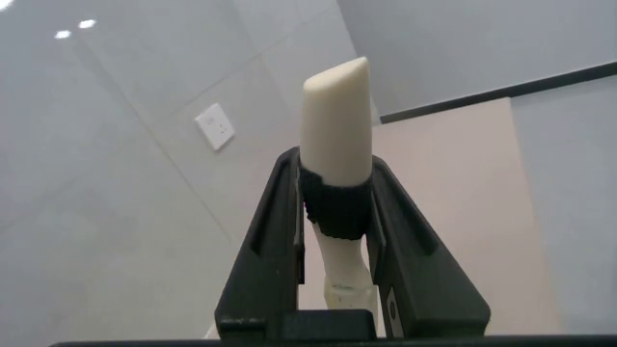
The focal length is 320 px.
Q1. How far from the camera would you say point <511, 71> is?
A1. Close to 1.959 metres.

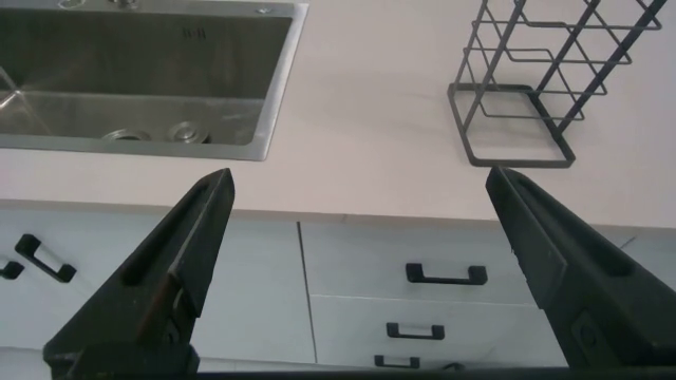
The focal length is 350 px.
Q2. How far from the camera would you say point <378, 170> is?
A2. Close to 0.381 metres.

